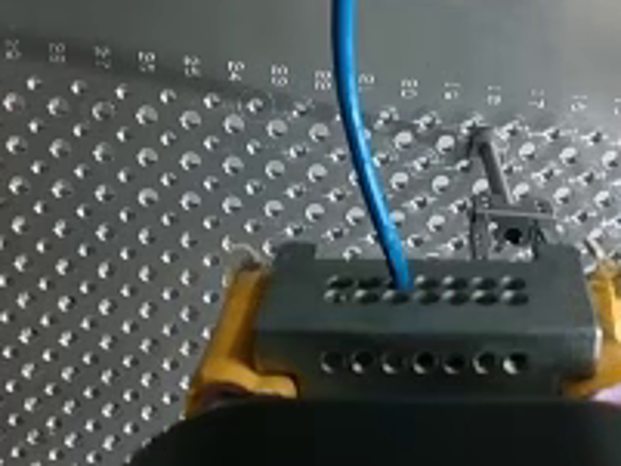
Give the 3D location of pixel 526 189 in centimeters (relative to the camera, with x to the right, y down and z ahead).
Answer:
(10.5, -2.1, 44.1)

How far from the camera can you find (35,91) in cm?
44.6

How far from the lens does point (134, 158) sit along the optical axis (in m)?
0.45

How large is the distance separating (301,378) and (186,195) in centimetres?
34.9

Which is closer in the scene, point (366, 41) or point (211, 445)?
point (211, 445)

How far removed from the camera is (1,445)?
52.0cm

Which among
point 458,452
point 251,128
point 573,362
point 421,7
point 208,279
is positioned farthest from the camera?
point 208,279

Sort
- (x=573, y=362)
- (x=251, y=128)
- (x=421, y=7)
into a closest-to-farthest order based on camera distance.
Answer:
(x=573, y=362), (x=421, y=7), (x=251, y=128)

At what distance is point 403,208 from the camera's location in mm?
451

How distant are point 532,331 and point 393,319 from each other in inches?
0.69

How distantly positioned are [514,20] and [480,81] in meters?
0.03

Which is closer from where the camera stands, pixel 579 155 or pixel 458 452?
pixel 458 452

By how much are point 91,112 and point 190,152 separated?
48 mm

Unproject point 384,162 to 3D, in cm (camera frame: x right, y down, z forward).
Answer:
(3.6, -3.4, 44.5)

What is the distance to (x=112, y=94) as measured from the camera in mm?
443

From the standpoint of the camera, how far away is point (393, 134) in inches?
17.23

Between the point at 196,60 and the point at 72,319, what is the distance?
0.494 ft

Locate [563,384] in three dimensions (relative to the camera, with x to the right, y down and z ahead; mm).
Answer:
(32, 19, 115)

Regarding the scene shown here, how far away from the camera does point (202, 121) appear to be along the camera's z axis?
44.4cm

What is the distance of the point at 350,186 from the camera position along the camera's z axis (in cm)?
44.9

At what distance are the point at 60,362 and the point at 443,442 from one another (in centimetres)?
44.1

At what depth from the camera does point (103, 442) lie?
1.686 ft
